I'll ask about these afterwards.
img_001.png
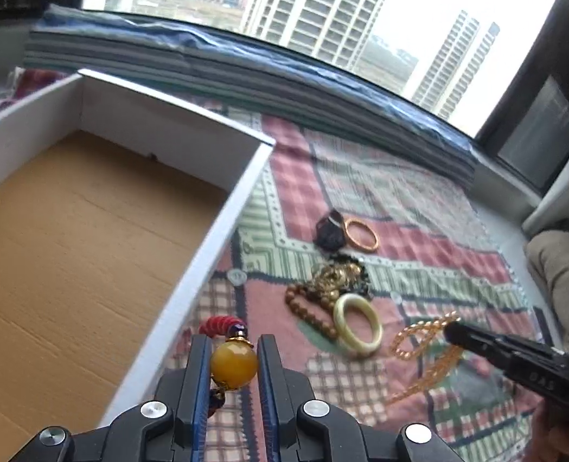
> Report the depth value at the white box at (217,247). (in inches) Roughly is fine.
~10 inches
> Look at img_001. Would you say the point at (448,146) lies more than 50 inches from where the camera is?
no
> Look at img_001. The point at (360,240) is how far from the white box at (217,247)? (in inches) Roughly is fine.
~12 inches
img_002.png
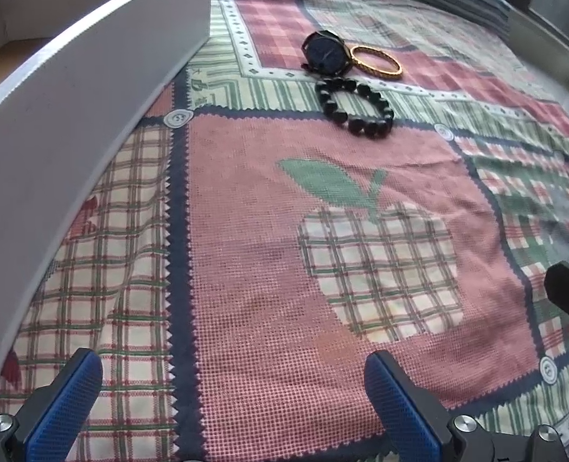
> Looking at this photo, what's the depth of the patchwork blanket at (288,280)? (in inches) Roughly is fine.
~7 inches
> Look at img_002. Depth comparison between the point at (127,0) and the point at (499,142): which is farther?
the point at (499,142)
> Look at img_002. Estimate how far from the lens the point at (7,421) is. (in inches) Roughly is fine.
~2 inches
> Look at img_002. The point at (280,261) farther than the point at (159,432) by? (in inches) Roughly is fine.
~3 inches
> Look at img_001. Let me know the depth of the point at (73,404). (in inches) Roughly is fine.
~8 inches
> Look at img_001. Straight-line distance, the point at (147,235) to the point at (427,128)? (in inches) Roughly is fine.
~29 inches
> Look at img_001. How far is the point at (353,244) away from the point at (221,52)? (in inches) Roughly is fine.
~18 inches
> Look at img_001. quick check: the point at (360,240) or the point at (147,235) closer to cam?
the point at (147,235)
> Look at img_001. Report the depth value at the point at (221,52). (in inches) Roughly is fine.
~24 inches
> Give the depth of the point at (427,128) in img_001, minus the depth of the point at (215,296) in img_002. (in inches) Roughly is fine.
25 inches
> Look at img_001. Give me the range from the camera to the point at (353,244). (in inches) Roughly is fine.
~20 inches
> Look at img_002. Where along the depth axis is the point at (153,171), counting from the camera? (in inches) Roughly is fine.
~8 inches
